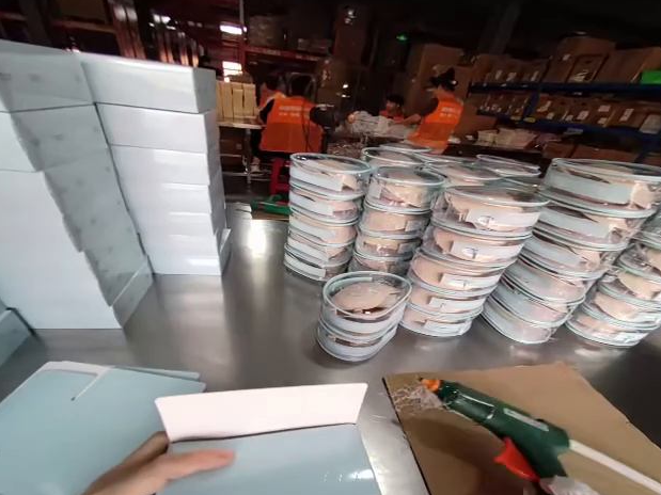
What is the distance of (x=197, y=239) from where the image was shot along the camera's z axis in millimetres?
1350

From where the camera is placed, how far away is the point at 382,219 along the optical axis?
24.14 inches

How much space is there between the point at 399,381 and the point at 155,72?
65.1 cm

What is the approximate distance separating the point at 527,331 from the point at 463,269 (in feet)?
0.762

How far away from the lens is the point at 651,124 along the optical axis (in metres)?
3.131

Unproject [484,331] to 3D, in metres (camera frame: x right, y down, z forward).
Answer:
(0.308, 0.222, 0.647)

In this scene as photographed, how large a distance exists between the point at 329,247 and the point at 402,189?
221mm

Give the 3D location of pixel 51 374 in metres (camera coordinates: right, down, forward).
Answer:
(-0.364, 0.219, 0.417)

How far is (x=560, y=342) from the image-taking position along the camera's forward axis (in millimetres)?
653

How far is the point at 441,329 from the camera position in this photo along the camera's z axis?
600mm

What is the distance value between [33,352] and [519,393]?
772mm

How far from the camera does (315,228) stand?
27.67 inches

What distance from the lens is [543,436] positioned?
33.0 cm

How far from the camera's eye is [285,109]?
3148 millimetres

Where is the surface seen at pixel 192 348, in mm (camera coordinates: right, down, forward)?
(-362, 348, 846)

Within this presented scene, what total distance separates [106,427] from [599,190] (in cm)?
72.2

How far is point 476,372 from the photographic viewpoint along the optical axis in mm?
523
